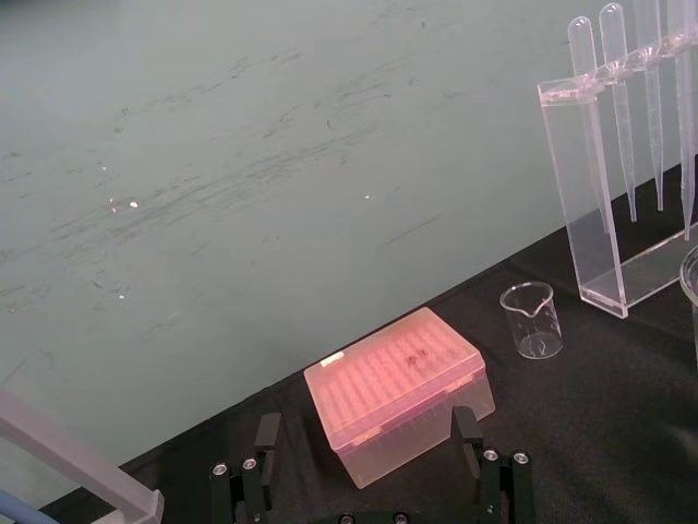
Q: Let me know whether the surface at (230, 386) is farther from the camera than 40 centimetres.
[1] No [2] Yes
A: 2
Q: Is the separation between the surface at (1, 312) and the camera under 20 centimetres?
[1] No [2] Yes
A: 1
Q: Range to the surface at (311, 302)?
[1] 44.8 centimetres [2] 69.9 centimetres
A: 2
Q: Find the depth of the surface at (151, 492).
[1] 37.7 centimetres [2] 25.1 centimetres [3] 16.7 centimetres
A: 1
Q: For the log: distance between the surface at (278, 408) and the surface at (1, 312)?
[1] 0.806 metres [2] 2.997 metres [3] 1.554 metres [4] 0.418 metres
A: 4
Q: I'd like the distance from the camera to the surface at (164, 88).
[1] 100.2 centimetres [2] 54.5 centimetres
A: 2
